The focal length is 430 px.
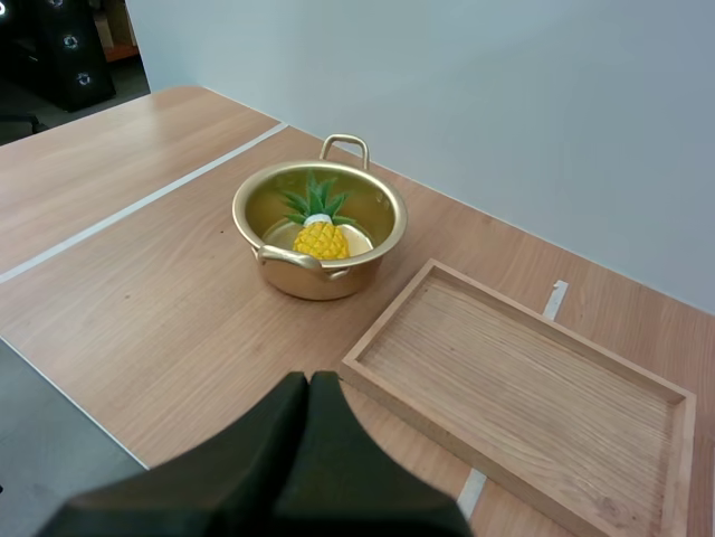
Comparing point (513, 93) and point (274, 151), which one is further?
point (274, 151)

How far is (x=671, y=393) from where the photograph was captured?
0.37m

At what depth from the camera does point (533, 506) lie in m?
0.31

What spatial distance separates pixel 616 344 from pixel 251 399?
1.148 ft

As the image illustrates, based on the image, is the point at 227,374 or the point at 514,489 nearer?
the point at 514,489

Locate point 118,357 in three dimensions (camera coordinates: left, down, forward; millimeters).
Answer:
(201, 70, 357)

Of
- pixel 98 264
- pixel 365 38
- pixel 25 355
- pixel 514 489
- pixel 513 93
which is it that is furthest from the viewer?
pixel 365 38

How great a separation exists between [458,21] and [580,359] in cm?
35.6

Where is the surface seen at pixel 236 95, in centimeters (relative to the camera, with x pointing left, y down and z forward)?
(19.8, -28.2, 68.6)

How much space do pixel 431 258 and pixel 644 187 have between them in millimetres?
226

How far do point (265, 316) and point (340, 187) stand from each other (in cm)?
16.4

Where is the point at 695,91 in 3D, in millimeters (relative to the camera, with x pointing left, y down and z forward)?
(-288, -156, 369)

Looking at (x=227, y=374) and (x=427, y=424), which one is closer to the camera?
(x=427, y=424)

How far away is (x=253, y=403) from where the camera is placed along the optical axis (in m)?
0.34

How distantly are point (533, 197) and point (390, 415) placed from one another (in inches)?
12.38

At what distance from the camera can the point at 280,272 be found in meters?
0.39

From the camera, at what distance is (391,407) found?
0.34 m

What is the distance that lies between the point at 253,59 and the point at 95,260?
0.37 m

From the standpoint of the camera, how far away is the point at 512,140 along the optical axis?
48.2 cm

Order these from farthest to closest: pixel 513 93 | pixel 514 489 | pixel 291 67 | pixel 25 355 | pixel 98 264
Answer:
pixel 291 67, pixel 513 93, pixel 98 264, pixel 25 355, pixel 514 489

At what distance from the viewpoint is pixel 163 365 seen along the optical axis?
35.6cm

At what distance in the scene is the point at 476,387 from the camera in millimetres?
364

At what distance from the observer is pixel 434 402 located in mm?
351
